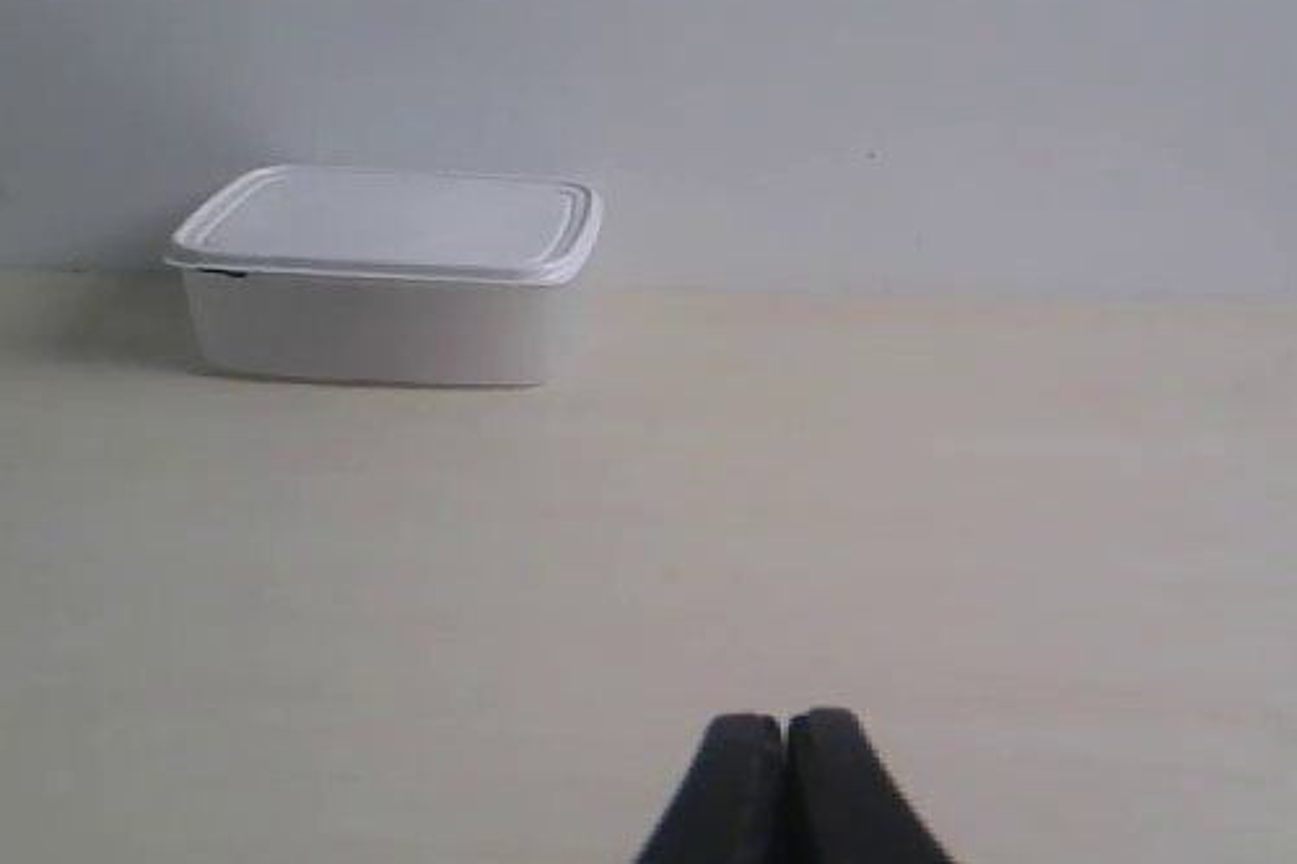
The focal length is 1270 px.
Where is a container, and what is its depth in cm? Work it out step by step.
Pixel: (328, 273)
Endpoints: (171, 267), (573, 285)
Span in pixels = sqrt((573 - 171)^2 + (285 - 267)^2) = 402 px
Actual span: about 17.7 cm
Depth = focal length * actual span / span in pixels = 1270 * 17.7 / 402 = 55.9 cm
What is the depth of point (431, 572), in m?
0.477
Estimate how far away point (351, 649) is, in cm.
43.7
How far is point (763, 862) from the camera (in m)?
0.090
